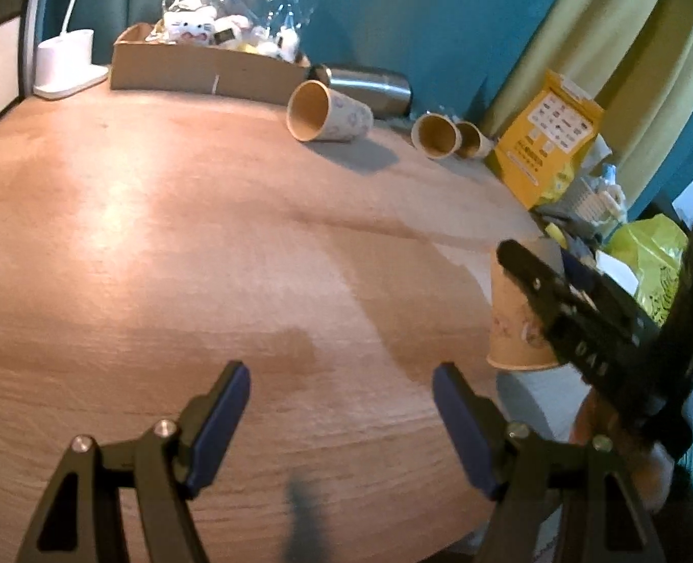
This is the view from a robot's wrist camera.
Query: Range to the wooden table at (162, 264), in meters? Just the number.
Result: 0.165
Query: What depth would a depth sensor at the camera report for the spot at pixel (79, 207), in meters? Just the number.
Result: 0.156
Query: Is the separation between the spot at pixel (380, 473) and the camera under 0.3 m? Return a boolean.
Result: true
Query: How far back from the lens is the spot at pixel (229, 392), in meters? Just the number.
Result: 0.090
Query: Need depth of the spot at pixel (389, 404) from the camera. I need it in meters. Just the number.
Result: 0.174
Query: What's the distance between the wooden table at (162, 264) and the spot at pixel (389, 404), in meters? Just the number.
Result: 0.160
